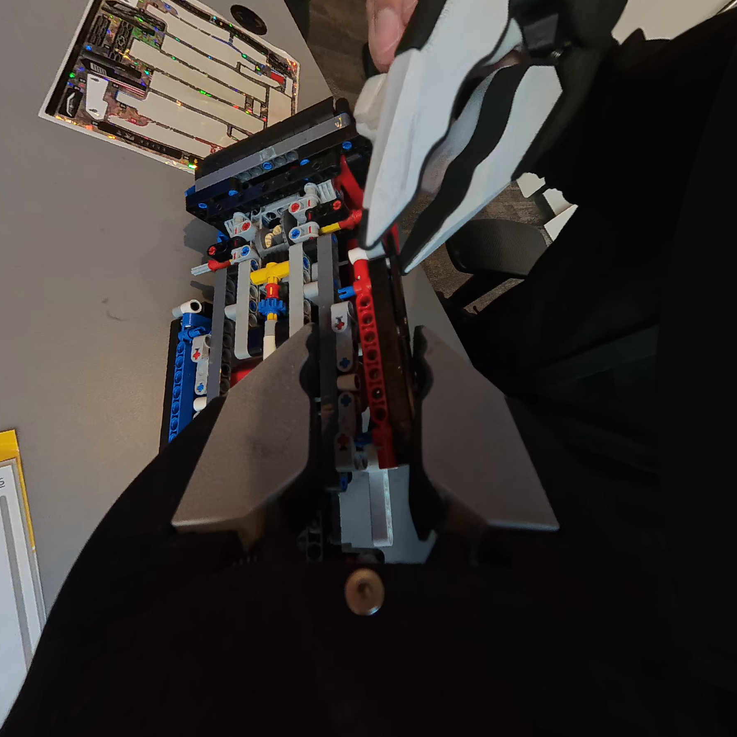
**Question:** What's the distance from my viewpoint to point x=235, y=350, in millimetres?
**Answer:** I'd estimate 166 millimetres.

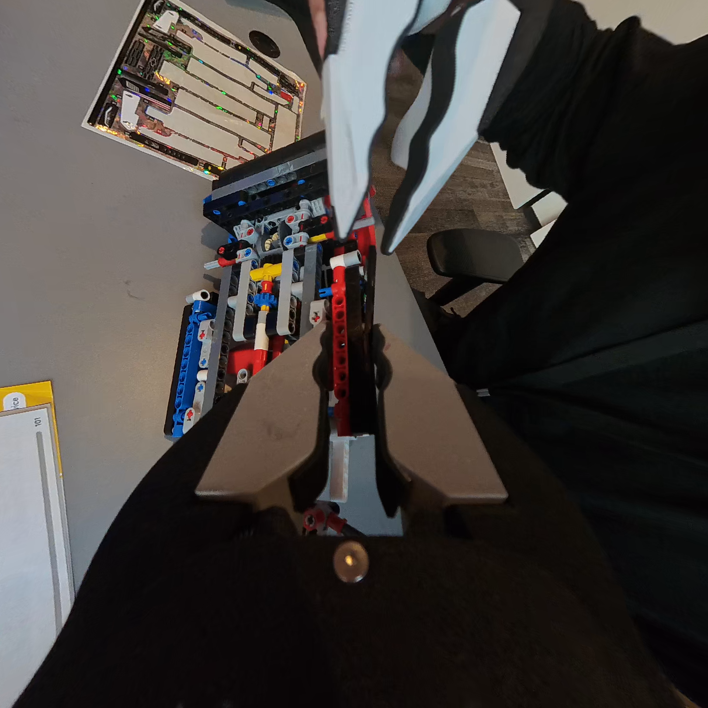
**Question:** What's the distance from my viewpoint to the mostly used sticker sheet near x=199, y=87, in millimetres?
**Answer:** I'd estimate 282 millimetres.

